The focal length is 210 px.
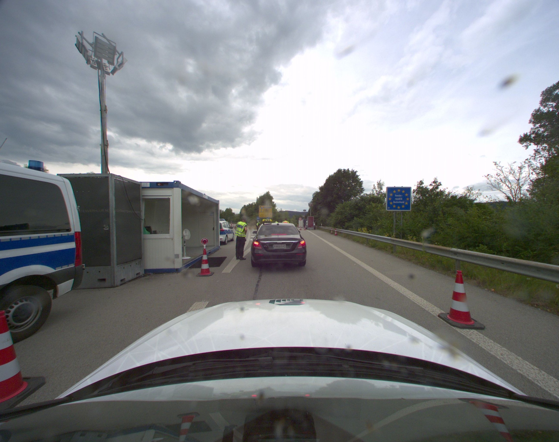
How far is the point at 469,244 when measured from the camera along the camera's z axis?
8040 millimetres

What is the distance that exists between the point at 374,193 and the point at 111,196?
98.5 ft

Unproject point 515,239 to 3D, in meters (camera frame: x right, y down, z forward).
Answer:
(7.38, 0.63, 6.66)

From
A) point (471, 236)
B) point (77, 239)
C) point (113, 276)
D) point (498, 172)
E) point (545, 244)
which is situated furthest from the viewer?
point (498, 172)

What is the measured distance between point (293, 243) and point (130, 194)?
4.72m

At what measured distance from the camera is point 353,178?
4248 cm

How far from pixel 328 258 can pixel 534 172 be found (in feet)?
26.1

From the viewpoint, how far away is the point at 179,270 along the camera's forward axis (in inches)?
254

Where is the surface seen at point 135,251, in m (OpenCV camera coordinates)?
(-4.20, 0.88, 5.95)

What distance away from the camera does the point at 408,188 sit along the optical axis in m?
13.1

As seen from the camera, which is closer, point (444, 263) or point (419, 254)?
point (444, 263)

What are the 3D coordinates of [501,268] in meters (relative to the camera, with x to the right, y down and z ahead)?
(4.76, 1.05, 4.56)

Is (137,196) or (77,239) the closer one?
(77,239)

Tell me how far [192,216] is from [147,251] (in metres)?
5.94

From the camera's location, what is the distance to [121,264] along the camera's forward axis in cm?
524

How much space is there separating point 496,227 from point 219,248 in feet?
39.6

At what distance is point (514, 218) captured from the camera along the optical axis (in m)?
6.69

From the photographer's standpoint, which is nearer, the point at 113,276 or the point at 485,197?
the point at 113,276

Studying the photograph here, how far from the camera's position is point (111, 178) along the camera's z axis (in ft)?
16.4

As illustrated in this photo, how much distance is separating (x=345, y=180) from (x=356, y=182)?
9.52 feet

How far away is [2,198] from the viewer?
268 cm

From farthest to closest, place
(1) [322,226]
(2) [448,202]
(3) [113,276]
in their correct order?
(1) [322,226] → (2) [448,202] → (3) [113,276]

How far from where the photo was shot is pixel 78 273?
11.3 ft
